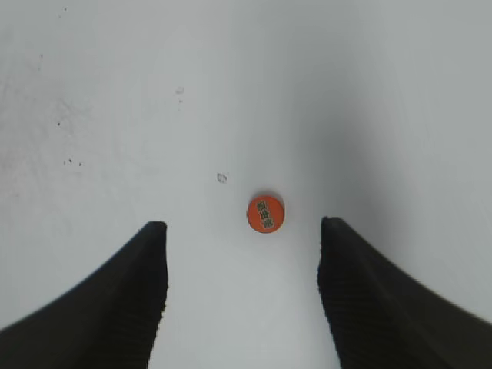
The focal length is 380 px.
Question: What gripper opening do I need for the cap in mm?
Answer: 28 millimeters.

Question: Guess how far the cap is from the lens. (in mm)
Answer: 275 millimeters.

